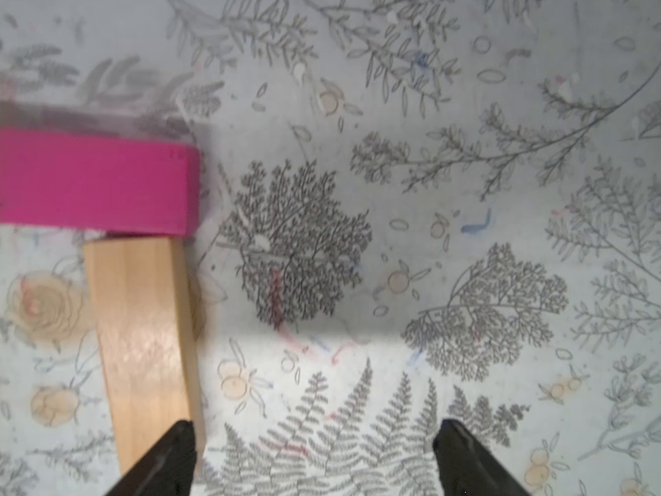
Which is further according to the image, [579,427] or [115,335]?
[579,427]

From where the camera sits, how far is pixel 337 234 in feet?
0.435

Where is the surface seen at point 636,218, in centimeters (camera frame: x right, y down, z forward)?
(13.4, -1.2, 15.0)

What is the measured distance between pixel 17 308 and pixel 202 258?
73 mm

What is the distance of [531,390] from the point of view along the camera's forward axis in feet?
0.519

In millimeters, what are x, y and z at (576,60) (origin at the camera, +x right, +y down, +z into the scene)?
(96, -69, 134)

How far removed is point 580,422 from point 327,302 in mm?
140

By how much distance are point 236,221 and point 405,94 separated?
0.259 ft

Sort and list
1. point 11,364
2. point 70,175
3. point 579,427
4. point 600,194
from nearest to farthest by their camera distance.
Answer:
1. point 70,175
2. point 11,364
3. point 600,194
4. point 579,427

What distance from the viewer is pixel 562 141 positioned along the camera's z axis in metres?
0.139

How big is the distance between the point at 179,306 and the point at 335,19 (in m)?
0.113

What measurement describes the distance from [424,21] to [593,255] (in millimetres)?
118

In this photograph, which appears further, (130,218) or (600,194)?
(600,194)

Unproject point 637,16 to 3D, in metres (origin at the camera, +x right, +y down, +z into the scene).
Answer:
(0.120, -0.084, 0.134)

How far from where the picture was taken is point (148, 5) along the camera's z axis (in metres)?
0.110

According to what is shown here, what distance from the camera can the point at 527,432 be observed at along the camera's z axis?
16.2 cm

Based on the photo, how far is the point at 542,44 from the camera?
0.429ft

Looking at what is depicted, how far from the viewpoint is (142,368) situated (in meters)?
0.118

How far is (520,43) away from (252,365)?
0.160 m

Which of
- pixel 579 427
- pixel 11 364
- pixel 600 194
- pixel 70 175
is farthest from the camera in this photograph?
pixel 579 427

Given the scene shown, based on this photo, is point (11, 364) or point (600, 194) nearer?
point (11, 364)

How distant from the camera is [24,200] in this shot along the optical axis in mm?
102

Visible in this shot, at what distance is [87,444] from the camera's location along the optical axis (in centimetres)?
13.4
